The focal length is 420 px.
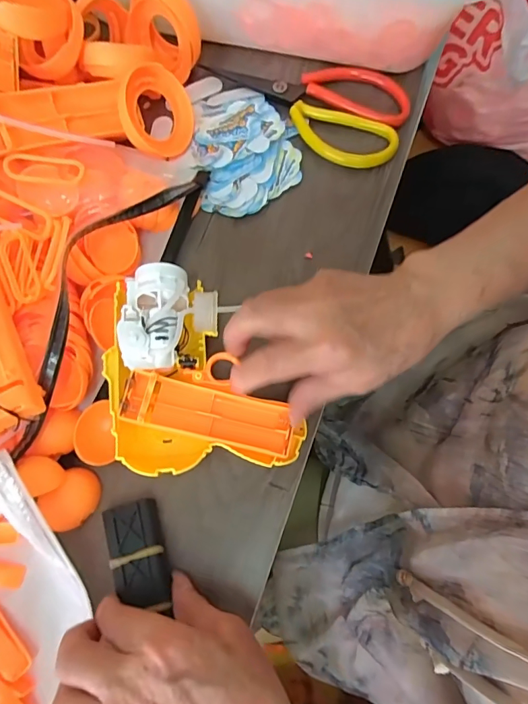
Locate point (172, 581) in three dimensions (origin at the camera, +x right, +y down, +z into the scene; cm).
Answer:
(-5.9, 14.8, 25.7)

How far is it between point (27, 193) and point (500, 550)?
0.35 metres

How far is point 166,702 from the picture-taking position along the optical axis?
7.27 inches

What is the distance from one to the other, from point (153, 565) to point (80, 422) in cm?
10.5

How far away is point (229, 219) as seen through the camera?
34.8cm

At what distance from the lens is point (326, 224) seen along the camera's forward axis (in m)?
0.34

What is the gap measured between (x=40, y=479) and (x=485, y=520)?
0.843ft

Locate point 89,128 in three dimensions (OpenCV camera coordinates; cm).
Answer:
(-12.9, -16.4, 33.8)

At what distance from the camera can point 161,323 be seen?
0.927ft

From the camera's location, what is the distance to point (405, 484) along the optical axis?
0.28 m

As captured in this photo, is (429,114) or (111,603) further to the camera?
(429,114)

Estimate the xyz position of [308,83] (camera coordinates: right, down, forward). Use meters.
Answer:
(0.038, -0.222, 0.378)

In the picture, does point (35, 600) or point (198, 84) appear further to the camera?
point (198, 84)

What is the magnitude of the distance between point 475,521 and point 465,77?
557 millimetres

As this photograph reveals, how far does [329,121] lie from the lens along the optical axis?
37.2 centimetres

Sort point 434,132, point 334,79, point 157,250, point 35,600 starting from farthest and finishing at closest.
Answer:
point 434,132 > point 334,79 > point 157,250 > point 35,600

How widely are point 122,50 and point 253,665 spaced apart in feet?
1.40

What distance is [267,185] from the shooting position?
35.1 centimetres

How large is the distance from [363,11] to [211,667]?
42.6 cm

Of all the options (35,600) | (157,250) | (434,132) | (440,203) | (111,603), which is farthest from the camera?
(434,132)

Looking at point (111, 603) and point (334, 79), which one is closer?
point (111, 603)

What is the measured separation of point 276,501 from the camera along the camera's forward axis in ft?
0.92

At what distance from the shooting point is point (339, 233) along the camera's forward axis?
339 mm
